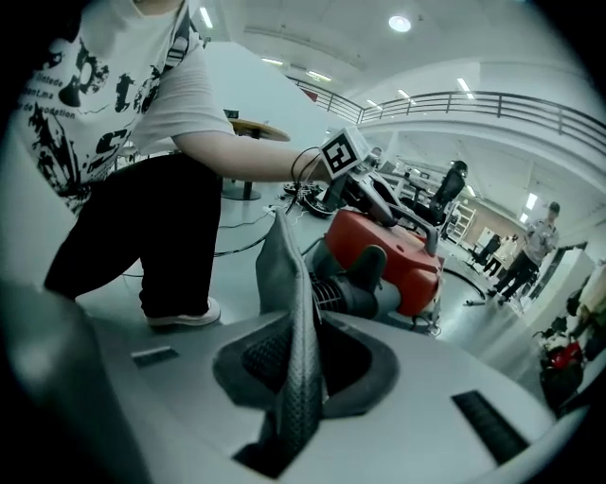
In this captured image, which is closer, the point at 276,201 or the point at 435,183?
the point at 276,201

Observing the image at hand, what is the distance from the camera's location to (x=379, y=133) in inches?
154.68

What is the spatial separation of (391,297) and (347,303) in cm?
7.0

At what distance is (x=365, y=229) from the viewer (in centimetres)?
19.0

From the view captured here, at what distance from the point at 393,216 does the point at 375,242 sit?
9.9cm

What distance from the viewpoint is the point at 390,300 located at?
15.9 centimetres

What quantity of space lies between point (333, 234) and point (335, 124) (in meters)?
6.454

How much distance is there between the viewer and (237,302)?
0.482 m

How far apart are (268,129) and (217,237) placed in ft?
3.221

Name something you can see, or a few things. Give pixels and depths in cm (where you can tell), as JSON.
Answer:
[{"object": "grey dust bag", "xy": [284, 269]}, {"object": "ribbed port", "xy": [329, 291], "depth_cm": 14.9}]

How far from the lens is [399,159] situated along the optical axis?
11.452 feet

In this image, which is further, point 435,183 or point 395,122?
point 395,122

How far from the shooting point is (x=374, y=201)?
231mm

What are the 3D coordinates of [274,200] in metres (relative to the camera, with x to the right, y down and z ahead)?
(-0.423, -0.472, 1.643)

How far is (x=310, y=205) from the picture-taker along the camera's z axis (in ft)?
5.116

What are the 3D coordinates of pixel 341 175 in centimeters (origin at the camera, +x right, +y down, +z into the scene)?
(5.6, -11.5, 23.5)

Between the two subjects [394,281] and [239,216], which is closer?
[394,281]

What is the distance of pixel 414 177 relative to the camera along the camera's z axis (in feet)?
9.437
